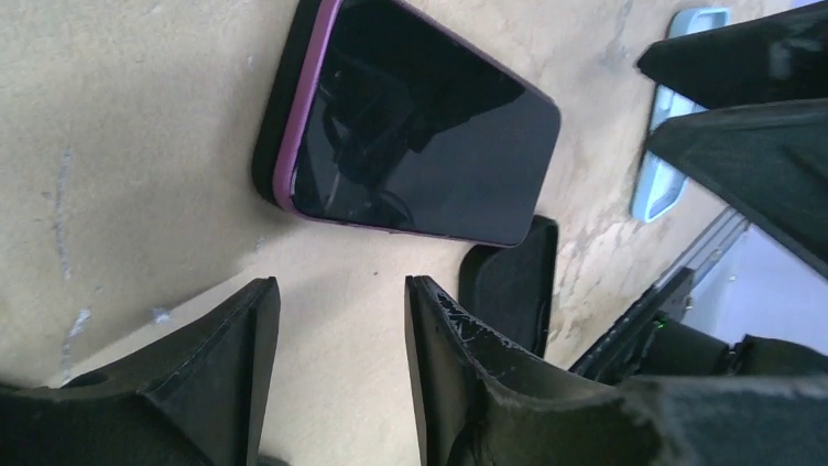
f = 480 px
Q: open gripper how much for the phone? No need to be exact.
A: 7 cm
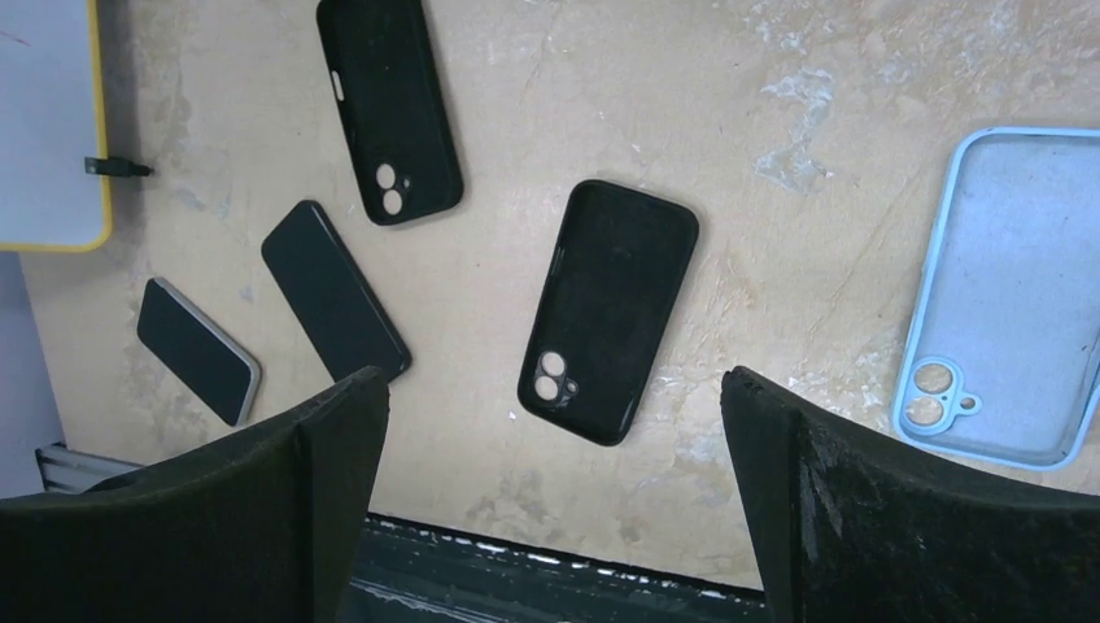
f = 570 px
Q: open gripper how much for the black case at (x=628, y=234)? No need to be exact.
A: 8 cm
